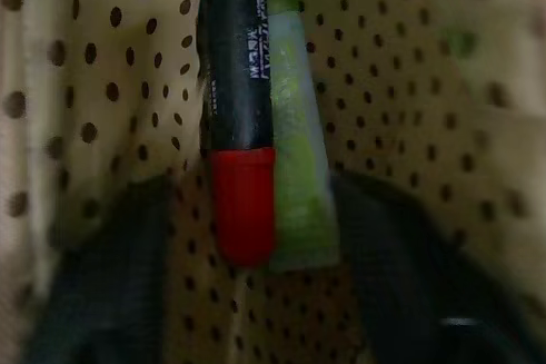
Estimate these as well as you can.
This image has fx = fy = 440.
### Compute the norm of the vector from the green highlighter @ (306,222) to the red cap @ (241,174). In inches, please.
0.9in

